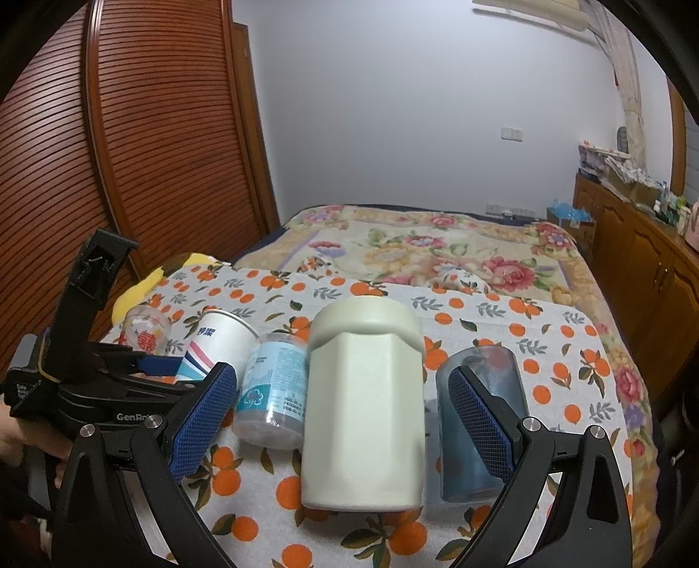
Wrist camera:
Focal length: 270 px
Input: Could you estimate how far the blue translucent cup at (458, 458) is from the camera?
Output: around 12.2 cm
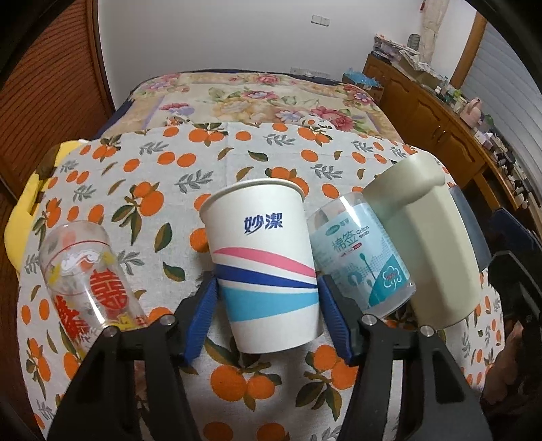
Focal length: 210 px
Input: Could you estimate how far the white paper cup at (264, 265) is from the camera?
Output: around 9.4 cm
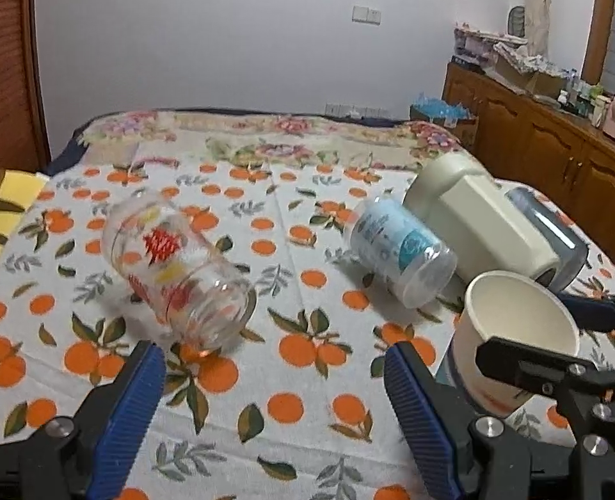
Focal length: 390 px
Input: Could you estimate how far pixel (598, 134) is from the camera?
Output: around 129.5 cm
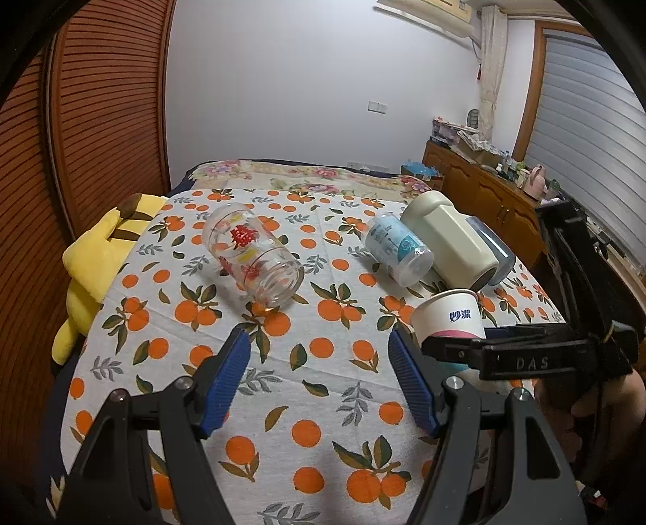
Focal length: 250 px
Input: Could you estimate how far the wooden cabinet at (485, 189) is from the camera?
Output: around 142.4 cm
